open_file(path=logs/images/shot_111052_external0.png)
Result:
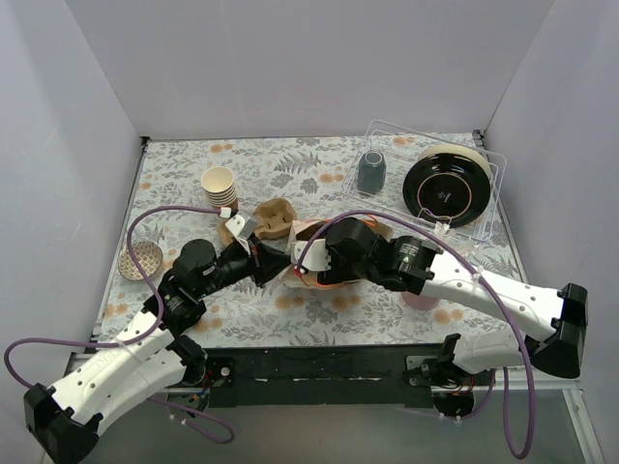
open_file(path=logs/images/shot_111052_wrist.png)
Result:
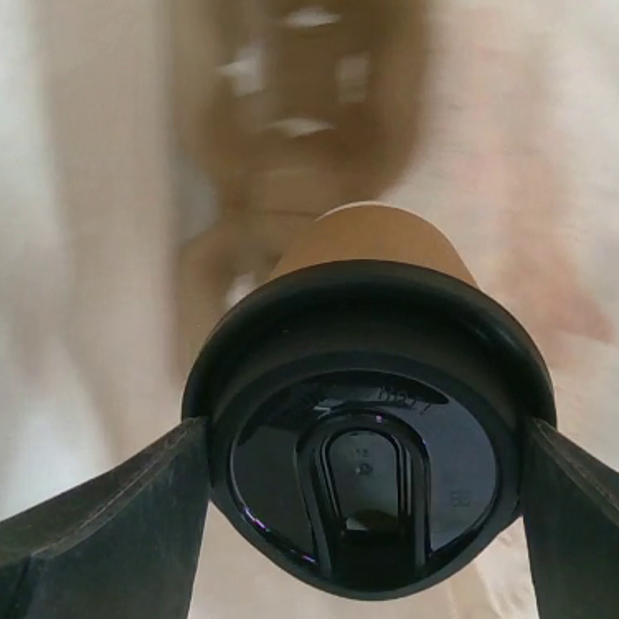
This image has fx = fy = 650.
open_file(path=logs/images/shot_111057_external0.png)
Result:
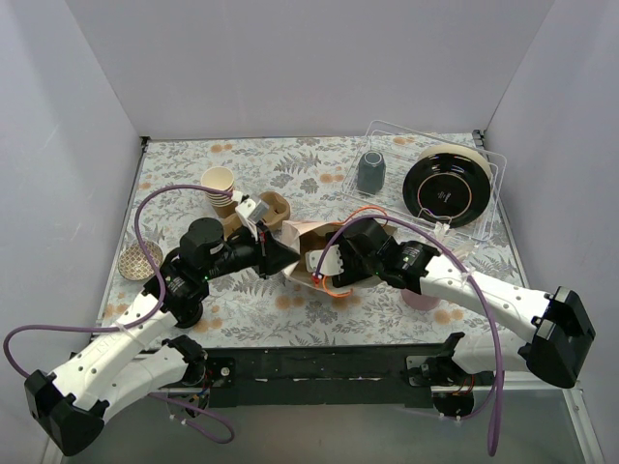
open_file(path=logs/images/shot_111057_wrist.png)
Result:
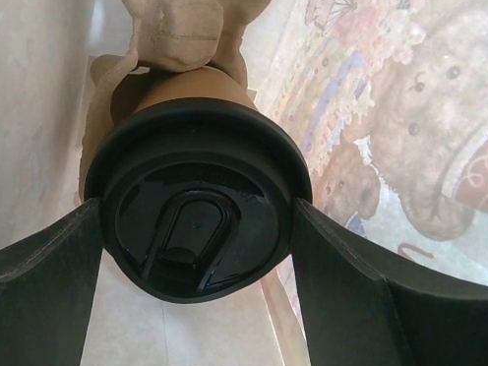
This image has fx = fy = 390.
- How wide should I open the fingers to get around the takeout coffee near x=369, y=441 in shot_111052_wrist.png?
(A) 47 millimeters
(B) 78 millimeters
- B
